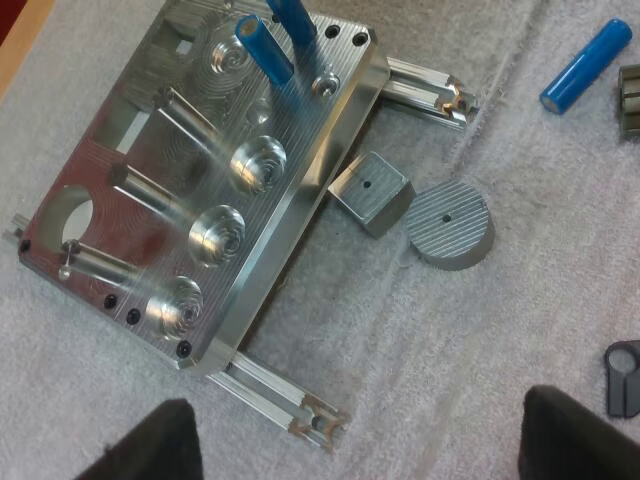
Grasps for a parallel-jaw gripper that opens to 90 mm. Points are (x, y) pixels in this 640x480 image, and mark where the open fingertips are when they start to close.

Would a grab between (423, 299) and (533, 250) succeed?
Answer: No

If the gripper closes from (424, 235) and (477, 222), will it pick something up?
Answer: No

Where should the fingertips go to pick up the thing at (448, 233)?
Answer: [[402, 258], [505, 204]]

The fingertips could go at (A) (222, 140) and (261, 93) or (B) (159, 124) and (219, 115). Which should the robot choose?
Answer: B

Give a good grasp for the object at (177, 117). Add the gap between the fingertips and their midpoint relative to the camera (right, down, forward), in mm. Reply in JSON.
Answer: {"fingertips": [[170, 143], [208, 98]], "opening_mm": 39, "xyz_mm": [-94, -86, 404]}

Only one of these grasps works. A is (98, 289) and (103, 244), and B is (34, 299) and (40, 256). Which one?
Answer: A

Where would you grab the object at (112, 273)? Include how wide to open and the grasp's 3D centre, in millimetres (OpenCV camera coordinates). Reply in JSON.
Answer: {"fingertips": [[89, 293], [115, 239]], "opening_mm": 38, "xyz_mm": [-147, 9, 391]}

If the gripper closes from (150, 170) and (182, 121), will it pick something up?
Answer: No

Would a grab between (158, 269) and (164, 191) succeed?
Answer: No

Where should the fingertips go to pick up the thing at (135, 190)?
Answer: [[132, 217], [164, 168]]

